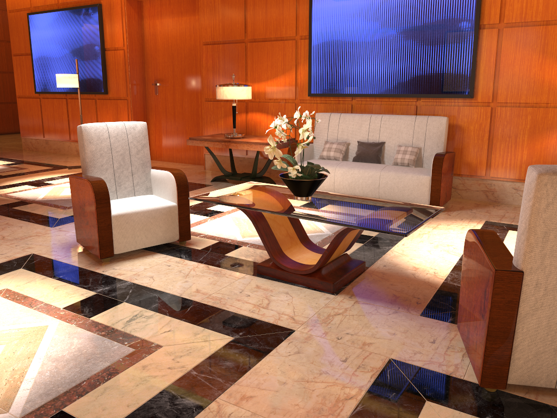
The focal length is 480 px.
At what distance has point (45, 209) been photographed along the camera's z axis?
197 inches

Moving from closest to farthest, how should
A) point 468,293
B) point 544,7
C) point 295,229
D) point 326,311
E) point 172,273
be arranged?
1. point 468,293
2. point 326,311
3. point 172,273
4. point 295,229
5. point 544,7

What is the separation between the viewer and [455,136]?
17.7 feet

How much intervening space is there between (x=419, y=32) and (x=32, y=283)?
452 cm

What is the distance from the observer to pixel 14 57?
30.8ft

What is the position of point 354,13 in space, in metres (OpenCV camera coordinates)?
(0.90, -2.08, 5.68)

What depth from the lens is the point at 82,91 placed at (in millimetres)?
8443

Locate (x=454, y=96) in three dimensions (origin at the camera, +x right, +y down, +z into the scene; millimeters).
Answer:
(1920, -1021, 5259)

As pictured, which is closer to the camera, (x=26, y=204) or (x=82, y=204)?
(x=82, y=204)

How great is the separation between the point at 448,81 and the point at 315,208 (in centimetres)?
306

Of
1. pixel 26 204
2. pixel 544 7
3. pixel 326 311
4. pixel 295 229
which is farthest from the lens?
pixel 26 204

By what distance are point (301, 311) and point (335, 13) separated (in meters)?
4.21

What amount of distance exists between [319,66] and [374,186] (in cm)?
181

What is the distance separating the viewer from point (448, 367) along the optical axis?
7.13 feet

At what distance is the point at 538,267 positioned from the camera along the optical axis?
69.8 inches

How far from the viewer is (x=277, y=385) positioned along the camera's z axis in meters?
2.04

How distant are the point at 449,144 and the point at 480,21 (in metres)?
1.32

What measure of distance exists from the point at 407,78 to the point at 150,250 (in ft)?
11.5

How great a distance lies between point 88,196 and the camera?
342cm

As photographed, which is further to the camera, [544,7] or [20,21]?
[20,21]

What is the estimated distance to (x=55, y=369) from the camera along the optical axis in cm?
215

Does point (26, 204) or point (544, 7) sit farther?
point (26, 204)

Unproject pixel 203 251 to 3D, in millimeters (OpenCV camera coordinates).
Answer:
(-580, 477, 3712)
